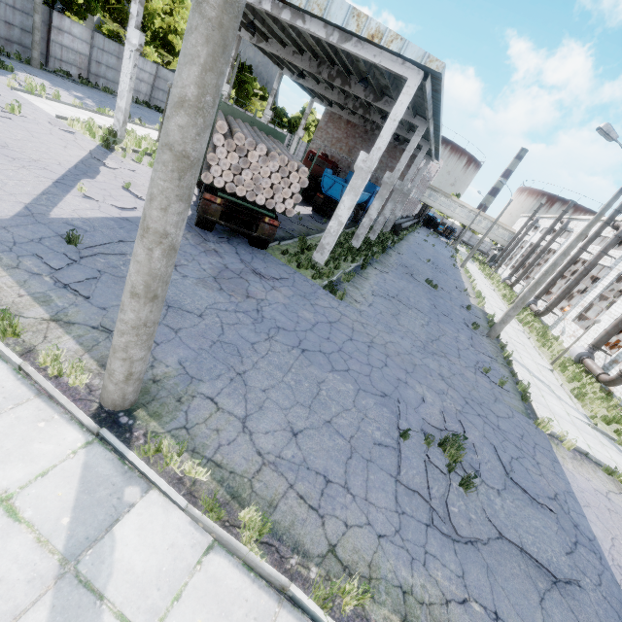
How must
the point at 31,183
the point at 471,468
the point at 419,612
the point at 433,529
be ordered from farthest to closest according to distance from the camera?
1. the point at 31,183
2. the point at 471,468
3. the point at 433,529
4. the point at 419,612

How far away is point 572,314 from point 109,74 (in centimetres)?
4530

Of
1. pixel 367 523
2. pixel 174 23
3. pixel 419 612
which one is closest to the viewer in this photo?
pixel 419 612

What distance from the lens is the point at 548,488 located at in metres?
7.77

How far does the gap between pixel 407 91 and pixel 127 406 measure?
1311 centimetres

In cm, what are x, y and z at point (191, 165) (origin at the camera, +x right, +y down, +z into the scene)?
(-117, -142, 304)

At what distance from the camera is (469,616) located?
433 cm

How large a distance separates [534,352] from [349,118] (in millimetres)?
26054

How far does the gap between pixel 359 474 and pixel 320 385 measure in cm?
207

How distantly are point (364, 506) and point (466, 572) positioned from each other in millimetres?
1817

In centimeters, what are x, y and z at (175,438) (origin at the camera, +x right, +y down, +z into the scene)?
(-197, 186, 452)

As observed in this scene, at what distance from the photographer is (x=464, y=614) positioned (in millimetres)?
4316

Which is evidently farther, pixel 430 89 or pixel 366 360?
pixel 430 89

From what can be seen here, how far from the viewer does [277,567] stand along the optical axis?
3.78m

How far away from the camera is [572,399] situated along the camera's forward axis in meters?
14.5

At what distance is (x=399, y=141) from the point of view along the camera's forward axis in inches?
1153

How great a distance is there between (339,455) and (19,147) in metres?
13.6

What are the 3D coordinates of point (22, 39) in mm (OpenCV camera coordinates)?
(-19501, -18383, 21047)

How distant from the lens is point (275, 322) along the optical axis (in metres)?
8.39

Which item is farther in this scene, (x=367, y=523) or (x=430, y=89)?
(x=430, y=89)

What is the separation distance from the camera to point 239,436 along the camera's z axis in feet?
16.5

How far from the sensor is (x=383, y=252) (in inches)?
910
